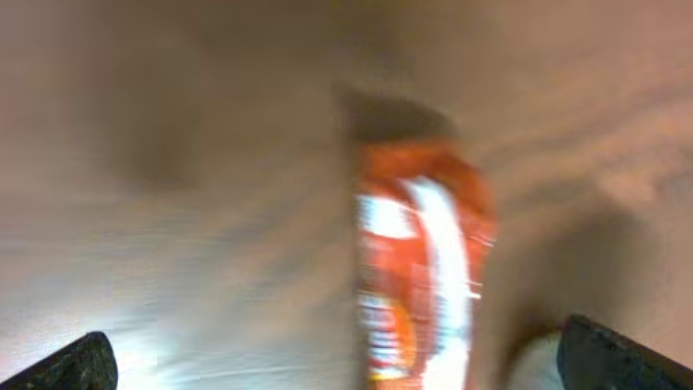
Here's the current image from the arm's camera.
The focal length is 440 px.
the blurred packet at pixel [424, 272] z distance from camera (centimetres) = 16
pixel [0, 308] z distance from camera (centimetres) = 14
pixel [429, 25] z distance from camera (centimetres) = 18
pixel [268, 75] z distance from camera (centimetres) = 16
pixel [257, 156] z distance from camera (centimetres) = 17
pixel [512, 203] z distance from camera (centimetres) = 20
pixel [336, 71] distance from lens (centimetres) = 17
